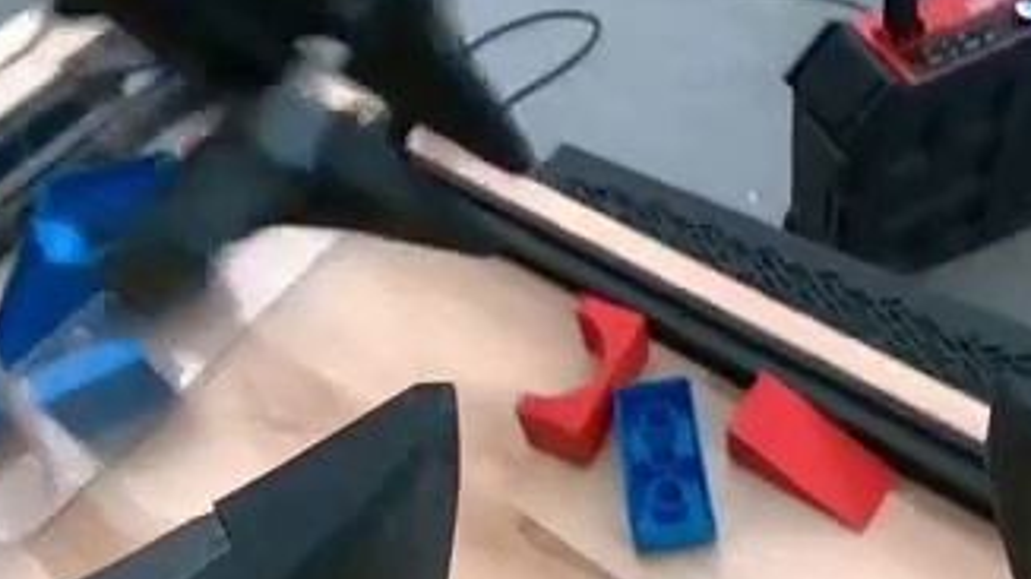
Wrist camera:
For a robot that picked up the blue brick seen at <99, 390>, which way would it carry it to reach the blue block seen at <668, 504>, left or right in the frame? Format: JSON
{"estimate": "right"}
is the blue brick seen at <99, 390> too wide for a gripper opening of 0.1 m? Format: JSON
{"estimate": false}
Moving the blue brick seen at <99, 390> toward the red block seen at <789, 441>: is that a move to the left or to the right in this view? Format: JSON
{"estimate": "right"}
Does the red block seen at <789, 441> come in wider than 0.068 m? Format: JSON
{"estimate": false}
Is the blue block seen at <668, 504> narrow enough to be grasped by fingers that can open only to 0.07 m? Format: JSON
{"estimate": true}
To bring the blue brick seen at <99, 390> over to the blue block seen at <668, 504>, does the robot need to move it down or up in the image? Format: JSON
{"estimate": "down"}
